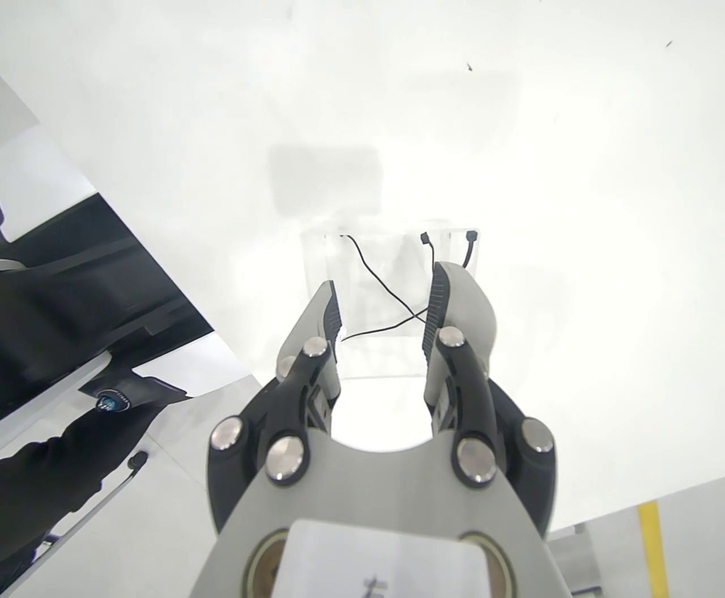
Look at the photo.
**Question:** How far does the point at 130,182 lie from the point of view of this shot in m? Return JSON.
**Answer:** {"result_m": 0.160}

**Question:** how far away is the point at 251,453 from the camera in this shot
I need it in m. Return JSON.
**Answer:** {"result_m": 0.065}

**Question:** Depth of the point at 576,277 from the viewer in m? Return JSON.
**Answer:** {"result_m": 0.187}

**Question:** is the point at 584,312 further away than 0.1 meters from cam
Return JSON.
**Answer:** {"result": true}

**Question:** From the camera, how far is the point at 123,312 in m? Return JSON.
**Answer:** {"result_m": 0.481}

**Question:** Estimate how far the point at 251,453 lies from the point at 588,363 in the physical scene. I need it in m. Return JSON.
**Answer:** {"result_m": 0.255}

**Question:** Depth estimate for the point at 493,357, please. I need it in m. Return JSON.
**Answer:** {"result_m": 0.211}

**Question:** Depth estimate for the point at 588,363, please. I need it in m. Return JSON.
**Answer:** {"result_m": 0.212}

